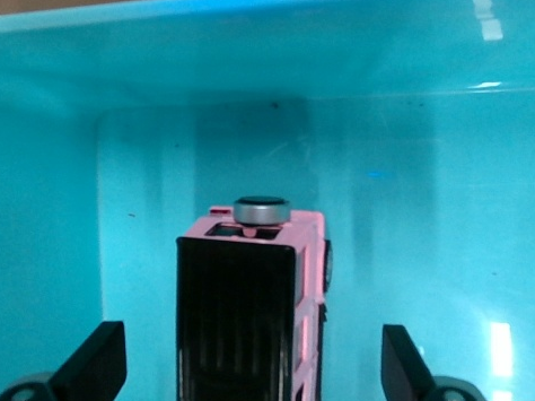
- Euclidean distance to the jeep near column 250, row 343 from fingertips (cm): 2
